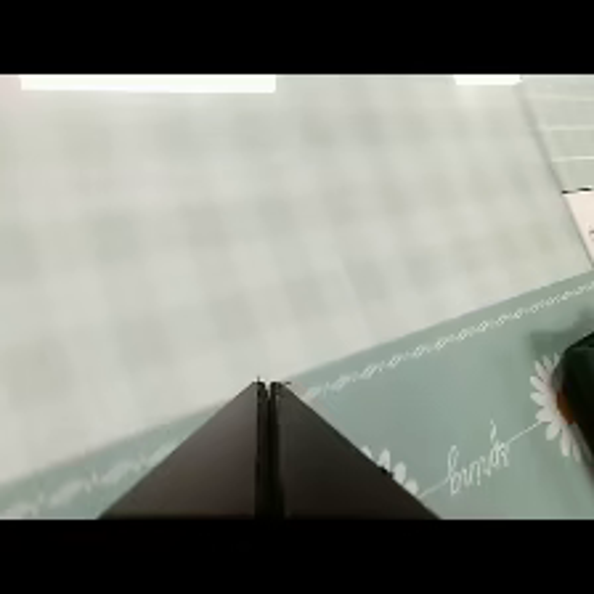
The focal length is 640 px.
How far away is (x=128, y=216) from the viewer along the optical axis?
1.548ft

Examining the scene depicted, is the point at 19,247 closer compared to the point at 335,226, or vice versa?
the point at 19,247

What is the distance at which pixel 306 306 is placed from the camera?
53.8 centimetres

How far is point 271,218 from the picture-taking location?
545 mm

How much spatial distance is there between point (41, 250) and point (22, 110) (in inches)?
4.12

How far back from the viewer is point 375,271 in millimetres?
592

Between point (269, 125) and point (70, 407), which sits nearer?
point (70, 407)

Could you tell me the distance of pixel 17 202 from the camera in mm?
432

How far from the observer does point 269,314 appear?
0.516 metres

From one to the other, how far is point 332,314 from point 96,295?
0.205 m

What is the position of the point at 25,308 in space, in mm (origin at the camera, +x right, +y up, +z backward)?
(-164, -1, -415)

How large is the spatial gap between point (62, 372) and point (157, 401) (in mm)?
69

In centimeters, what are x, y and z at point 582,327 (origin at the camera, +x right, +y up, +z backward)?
(35.6, -2.4, -74.2)

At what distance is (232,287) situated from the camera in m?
0.504

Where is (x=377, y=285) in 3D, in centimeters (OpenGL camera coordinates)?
(9.3, 2.1, -58.9)

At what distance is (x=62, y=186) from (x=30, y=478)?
7.89 inches

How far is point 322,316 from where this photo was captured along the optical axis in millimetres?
544

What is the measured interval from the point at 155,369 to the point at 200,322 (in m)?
0.052

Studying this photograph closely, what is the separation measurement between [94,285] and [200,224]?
10.3 centimetres

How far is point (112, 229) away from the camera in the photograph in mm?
462
